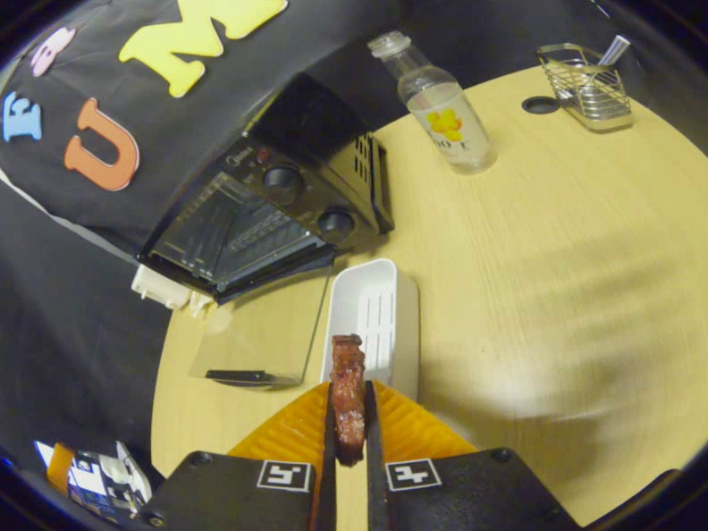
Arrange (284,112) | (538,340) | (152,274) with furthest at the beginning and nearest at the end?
(152,274) → (284,112) → (538,340)

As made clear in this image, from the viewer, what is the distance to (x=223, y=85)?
0.456 meters

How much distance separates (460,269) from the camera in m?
0.247

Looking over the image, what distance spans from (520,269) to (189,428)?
62.5 cm

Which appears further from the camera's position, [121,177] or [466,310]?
[121,177]

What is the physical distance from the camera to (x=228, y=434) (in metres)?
0.330

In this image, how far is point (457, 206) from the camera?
0.285 metres

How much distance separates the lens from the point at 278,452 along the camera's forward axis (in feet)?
0.244

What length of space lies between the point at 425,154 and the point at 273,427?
0.392 m

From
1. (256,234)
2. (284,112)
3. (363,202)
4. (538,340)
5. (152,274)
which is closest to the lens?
(538,340)

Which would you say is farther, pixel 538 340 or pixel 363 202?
pixel 363 202

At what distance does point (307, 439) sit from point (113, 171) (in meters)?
0.959

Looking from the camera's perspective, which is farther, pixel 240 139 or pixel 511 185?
pixel 511 185

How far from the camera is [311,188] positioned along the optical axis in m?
0.240

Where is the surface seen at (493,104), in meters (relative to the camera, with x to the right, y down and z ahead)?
(0.209, -0.271, 0.322)

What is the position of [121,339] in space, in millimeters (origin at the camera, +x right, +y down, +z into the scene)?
(-799, 282, 708)

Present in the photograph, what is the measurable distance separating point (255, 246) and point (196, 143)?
1.342 feet

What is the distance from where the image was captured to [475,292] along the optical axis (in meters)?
0.226

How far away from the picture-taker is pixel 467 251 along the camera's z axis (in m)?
0.252

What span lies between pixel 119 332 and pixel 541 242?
3.609ft

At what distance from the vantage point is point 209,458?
59 millimetres

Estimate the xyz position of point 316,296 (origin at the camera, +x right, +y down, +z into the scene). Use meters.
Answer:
(-0.046, 0.044, 0.355)

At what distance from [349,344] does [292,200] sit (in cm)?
16.2
